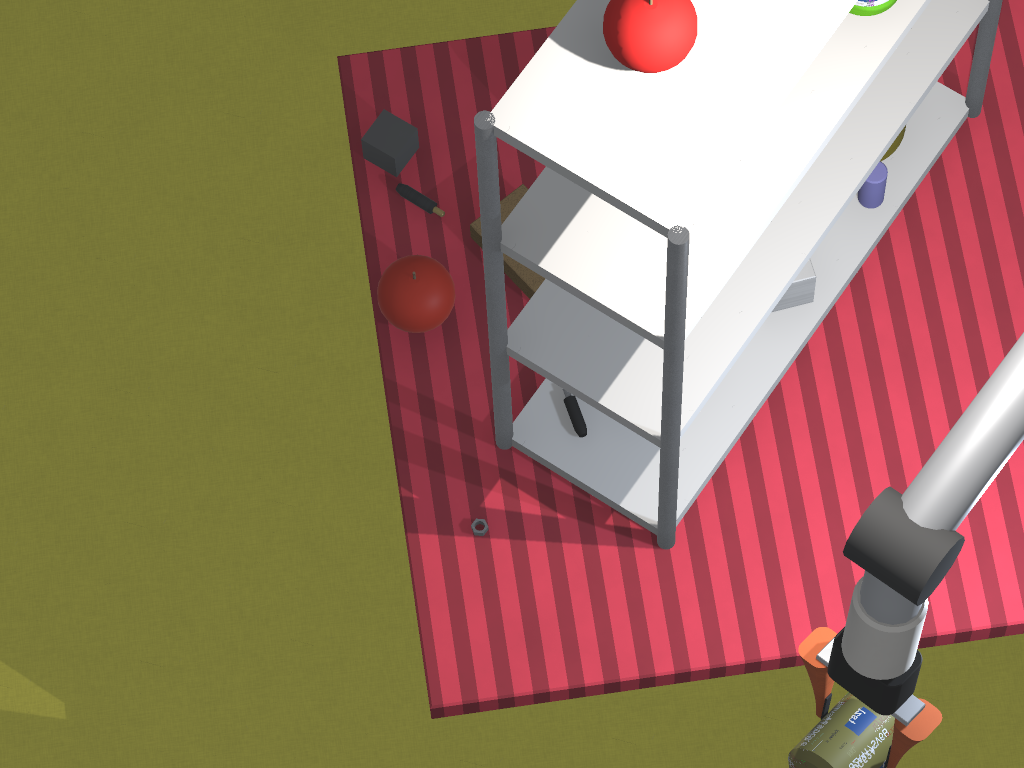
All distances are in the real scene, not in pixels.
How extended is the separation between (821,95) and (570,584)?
50.9cm

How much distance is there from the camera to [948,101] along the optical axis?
3.284 metres

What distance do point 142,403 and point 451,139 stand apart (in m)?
0.848

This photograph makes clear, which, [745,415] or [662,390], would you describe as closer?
[662,390]

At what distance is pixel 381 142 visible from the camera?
10.685 ft

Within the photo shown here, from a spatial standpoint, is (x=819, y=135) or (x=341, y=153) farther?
(x=341, y=153)

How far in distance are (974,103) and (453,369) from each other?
523 millimetres

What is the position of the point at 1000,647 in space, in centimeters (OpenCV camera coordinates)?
(51.7, 27.9, 389.2)

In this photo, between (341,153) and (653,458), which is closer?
(653,458)

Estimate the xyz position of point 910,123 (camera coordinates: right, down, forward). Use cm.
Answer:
(35.5, -23.2, 327.6)

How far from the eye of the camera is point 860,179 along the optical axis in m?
3.042

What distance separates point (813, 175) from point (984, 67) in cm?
25.4

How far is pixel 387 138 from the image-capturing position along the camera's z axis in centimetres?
325.8

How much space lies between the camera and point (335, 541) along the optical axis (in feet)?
12.990

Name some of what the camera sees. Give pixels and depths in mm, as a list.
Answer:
- cylinder [874, 187]: 3204 mm

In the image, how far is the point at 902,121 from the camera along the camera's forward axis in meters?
3.063

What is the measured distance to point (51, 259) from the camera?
4106 millimetres

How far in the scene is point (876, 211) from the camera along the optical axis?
324.1cm
